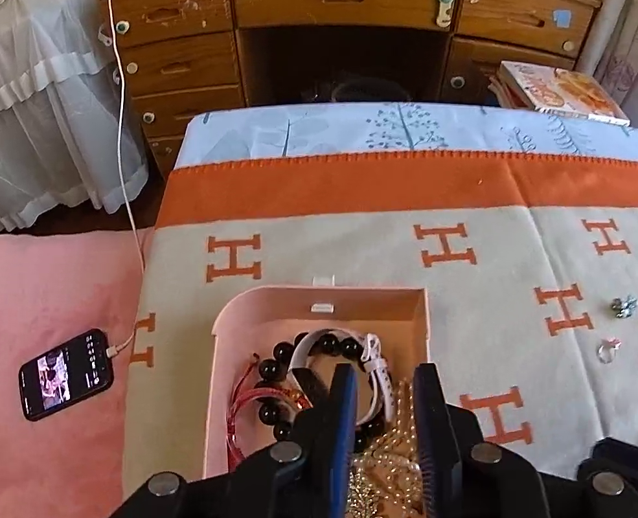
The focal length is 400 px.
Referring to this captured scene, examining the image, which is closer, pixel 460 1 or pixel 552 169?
pixel 552 169

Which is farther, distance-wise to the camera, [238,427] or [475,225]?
[475,225]

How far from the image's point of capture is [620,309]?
267 millimetres

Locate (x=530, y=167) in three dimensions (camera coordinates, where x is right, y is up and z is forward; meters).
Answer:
(0.217, 0.099, 0.367)

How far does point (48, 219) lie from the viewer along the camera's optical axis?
1.21 m

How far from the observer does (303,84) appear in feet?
3.92

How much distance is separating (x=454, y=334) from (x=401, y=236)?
95 millimetres

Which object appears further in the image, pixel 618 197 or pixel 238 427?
pixel 618 197

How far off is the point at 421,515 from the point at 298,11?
3.006 feet

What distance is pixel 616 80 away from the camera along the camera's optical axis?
2.411 ft

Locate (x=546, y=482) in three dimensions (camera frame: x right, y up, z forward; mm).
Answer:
(45, -46, 62)

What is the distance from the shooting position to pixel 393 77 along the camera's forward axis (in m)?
1.19

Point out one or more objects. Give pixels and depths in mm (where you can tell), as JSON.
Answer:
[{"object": "pink box", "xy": [225, 349], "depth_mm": 245}, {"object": "phone", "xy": [66, 374], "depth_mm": 412}, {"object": "white watch", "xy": [374, 362], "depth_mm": 222}, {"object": "red cord bracelet", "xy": [245, 408]}]

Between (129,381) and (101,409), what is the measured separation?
0.18 meters

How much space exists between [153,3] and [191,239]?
2.469 ft

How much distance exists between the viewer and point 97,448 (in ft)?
1.20

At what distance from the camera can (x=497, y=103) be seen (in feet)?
2.46

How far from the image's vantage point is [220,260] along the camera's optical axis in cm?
32.3
